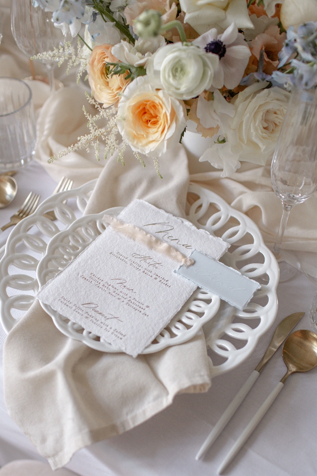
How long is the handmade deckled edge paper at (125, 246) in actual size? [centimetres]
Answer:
18.1 cm
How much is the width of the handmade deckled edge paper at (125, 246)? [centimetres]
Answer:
12.3 cm
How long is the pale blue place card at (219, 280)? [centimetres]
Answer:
8.2 cm
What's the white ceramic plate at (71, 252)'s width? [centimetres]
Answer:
18.2 cm
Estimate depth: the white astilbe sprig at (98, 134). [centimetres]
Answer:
69.9 cm
